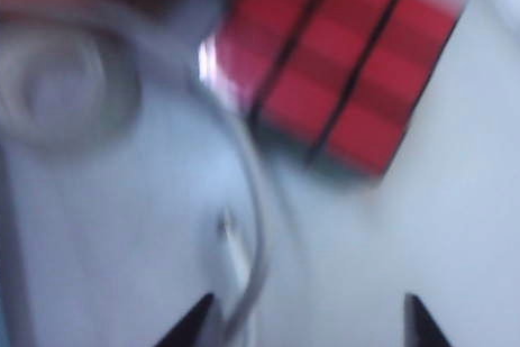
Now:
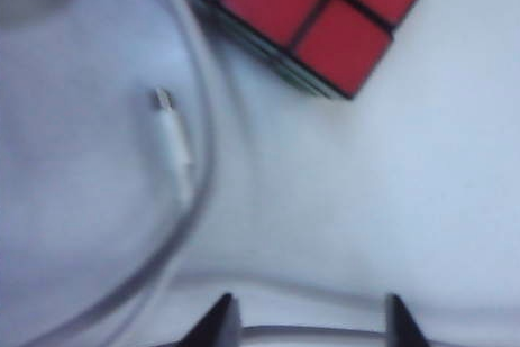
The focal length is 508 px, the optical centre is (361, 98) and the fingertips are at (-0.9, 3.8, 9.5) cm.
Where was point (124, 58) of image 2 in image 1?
[186, 180]
